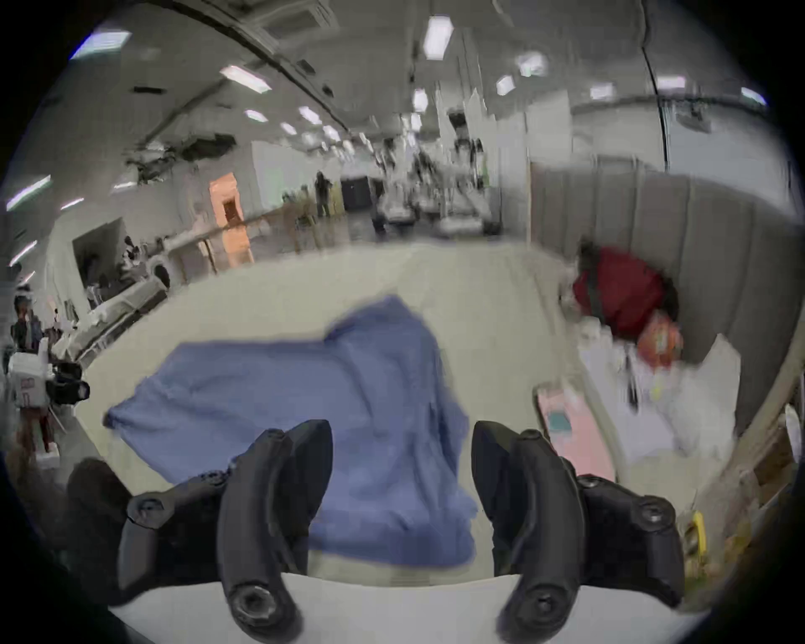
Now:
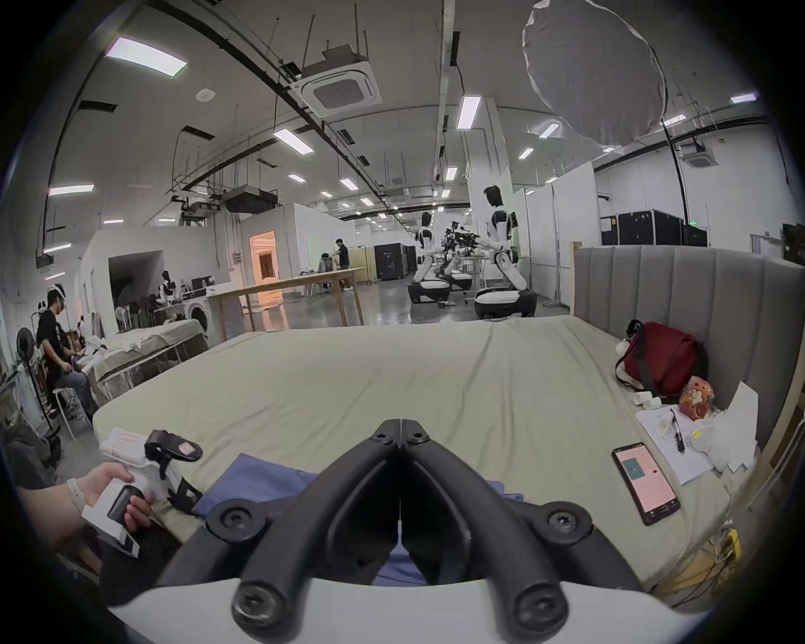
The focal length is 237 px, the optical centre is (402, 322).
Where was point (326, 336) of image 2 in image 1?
[269, 268]
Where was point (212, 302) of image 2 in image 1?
[172, 256]
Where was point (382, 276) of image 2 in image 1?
[349, 210]
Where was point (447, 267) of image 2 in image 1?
[415, 197]
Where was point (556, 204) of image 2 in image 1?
[528, 133]
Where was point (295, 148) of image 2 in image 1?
[250, 86]
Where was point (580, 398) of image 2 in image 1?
[508, 320]
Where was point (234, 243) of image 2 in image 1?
[194, 192]
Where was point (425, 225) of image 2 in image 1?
[389, 153]
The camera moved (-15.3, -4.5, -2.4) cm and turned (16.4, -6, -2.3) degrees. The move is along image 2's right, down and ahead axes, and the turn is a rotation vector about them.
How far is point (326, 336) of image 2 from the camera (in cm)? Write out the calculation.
In image 1: (269, 268)
Lens distortion: too large to triangulate
Depth: about 113.5 cm
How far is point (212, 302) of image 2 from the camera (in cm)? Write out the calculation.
In image 1: (172, 256)
Lens distortion: too large to triangulate
Depth: about 218.7 cm
